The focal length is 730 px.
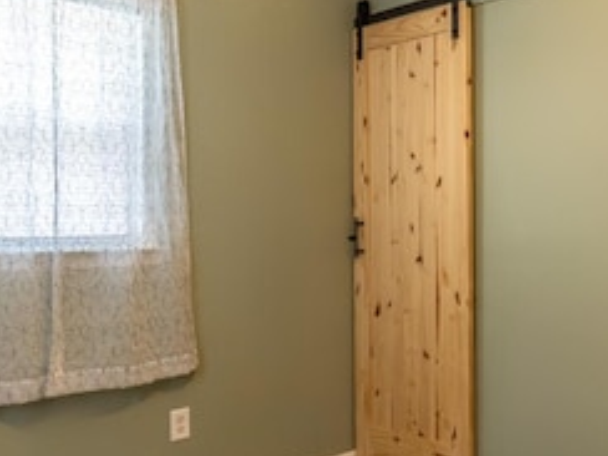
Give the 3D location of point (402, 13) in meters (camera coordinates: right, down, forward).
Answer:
(0.47, -0.97, 3.39)

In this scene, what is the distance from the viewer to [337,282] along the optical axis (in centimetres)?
362

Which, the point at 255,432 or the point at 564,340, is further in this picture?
the point at 255,432

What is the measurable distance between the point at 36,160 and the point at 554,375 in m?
2.04

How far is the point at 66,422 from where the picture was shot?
2.95m

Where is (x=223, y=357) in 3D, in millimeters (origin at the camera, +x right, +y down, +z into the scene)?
(-323, 568, 3293)

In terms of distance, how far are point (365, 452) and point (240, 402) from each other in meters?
0.70

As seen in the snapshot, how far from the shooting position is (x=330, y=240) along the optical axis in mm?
3601

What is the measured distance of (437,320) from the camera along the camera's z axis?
319 cm

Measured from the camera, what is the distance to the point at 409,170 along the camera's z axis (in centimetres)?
334

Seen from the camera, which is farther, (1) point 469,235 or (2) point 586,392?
(1) point 469,235

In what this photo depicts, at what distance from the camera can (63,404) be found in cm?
295

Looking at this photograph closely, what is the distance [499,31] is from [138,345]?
1910 mm

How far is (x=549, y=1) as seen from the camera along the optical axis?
109 inches

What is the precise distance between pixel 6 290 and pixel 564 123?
6.82 feet

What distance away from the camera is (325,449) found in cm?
357

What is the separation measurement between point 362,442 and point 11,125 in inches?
80.0

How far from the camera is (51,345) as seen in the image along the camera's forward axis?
2868mm

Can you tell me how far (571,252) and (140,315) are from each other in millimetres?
1690

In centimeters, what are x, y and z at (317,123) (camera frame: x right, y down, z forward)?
(9, -49, 357)

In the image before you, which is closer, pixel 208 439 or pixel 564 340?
pixel 564 340
